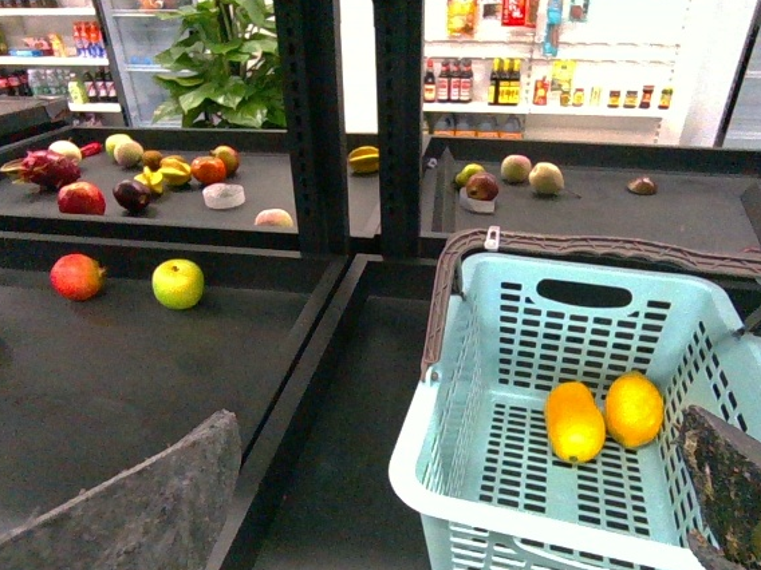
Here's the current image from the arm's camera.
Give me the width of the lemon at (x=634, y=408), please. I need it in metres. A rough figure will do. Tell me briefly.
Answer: Probably around 0.07 meters.
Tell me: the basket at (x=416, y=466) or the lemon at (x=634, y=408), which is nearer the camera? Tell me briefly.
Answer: The basket, by the look of it.
